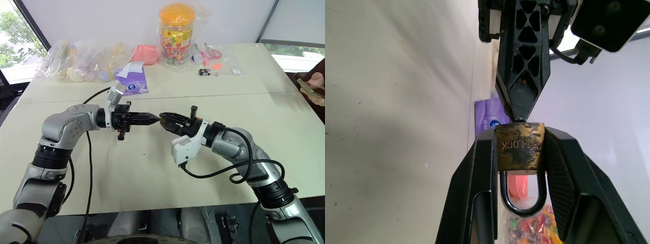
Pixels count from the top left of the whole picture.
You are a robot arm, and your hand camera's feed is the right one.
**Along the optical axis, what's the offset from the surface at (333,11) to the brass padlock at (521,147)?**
-3.5 cm

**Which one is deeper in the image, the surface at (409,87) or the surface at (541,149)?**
the surface at (409,87)

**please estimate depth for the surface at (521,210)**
9.1 cm

